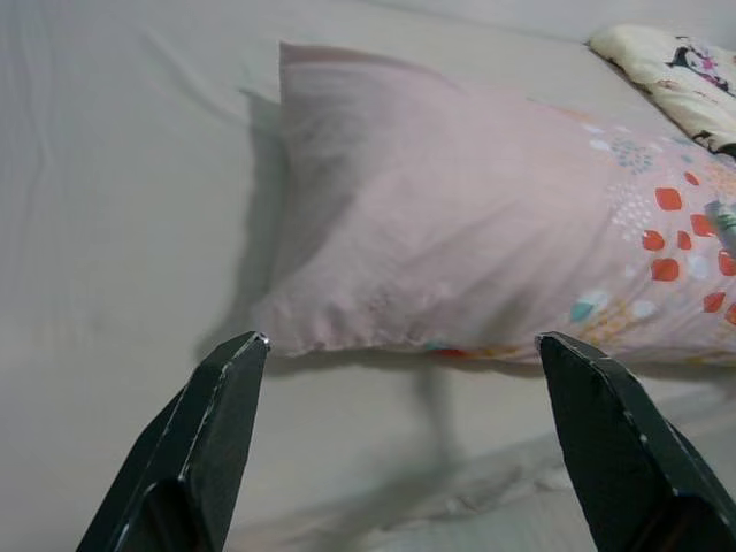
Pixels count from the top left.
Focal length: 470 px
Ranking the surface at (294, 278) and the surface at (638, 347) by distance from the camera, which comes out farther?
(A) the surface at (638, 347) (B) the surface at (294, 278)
A
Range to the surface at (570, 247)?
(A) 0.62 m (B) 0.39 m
B
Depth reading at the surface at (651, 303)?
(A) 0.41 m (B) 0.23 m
A
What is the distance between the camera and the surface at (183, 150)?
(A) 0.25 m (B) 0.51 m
B
